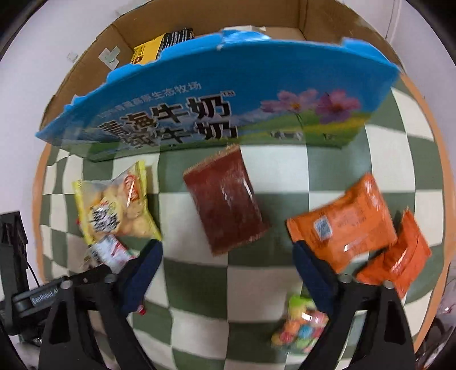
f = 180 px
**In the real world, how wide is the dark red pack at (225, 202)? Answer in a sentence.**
Edge to edge, the dark red pack at (225, 202) spans 5.7 centimetres.

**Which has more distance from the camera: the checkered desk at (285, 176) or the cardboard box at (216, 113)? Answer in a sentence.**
Between the cardboard box at (216, 113) and the checkered desk at (285, 176), the more distant from the lens is the checkered desk.

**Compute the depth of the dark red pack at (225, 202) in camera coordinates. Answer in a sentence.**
The dark red pack at (225, 202) has a depth from the camera of 16.3 centimetres.

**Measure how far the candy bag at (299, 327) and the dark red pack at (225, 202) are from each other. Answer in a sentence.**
Between the candy bag at (299, 327) and the dark red pack at (225, 202), the distance is 15.7 centimetres.

